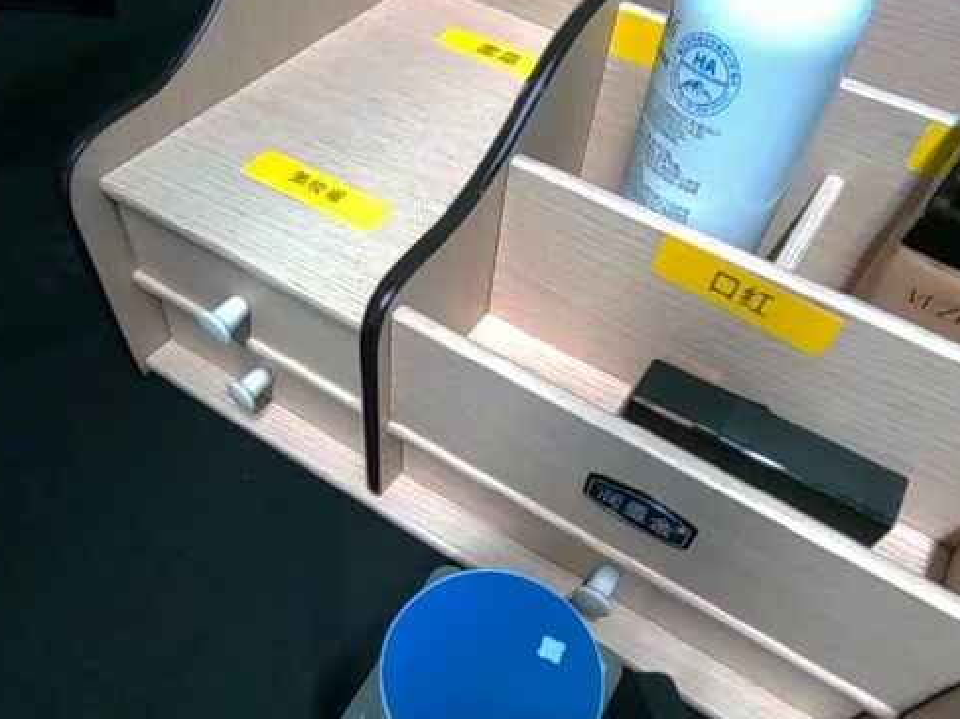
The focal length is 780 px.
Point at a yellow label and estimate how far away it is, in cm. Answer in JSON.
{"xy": [706, 274], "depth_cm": 20.4}
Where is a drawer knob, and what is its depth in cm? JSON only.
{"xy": [223, 324], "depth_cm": 23.4}
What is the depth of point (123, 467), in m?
0.27
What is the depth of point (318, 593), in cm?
25.0
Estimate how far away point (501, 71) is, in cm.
28.2
